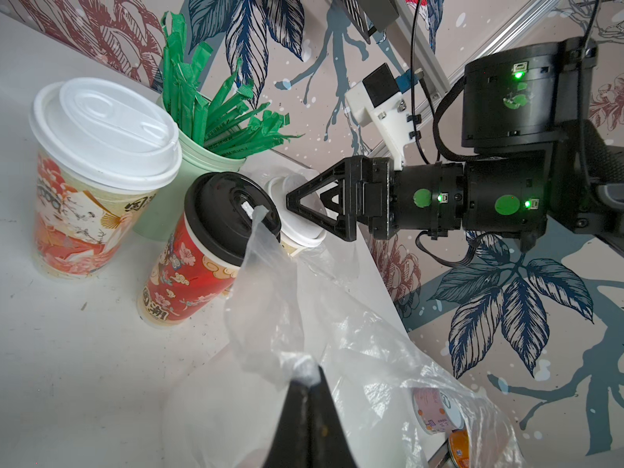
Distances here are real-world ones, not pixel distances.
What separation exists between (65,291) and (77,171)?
162 millimetres

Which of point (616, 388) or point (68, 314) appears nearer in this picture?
point (68, 314)

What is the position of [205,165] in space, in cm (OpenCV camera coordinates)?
(-11.5, -6.9, 27.9)

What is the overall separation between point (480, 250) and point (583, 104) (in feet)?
1.786

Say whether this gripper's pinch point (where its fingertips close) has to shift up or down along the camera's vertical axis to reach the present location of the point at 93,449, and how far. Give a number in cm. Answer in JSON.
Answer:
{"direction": "down", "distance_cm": 11.7}

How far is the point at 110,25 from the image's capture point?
17.49 inches

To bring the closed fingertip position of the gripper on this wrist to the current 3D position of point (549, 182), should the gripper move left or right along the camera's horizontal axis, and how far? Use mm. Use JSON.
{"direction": "right", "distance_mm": 176}

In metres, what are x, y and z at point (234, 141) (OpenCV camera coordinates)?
(-0.087, -0.096, 0.287)

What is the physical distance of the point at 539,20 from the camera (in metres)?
0.655

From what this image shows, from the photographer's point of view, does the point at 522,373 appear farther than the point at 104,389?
Yes

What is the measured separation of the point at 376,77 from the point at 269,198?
142mm

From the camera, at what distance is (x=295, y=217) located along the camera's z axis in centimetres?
27.6

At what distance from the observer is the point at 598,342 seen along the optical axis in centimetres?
50.1

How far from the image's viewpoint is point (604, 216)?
0.575ft

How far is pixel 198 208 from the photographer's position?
0.198 meters

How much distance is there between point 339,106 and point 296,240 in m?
0.583

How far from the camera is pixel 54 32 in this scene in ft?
1.387

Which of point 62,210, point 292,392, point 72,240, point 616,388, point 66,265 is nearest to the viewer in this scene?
point 292,392

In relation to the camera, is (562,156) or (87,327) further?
(87,327)

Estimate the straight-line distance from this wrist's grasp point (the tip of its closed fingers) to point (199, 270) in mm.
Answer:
152

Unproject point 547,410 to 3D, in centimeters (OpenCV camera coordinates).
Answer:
(46.6, 32.6, 53.9)

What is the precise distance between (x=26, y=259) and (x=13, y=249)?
1.3 centimetres

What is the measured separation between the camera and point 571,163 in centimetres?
18.4

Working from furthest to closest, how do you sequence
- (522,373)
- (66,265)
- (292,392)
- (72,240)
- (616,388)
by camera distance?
(522,373) → (616,388) → (66,265) → (72,240) → (292,392)

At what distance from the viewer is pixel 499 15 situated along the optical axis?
0.670m

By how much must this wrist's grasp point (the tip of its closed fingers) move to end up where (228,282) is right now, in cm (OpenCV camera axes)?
(-7.3, -0.8, 13.8)

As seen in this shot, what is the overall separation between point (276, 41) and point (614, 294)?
0.800 meters
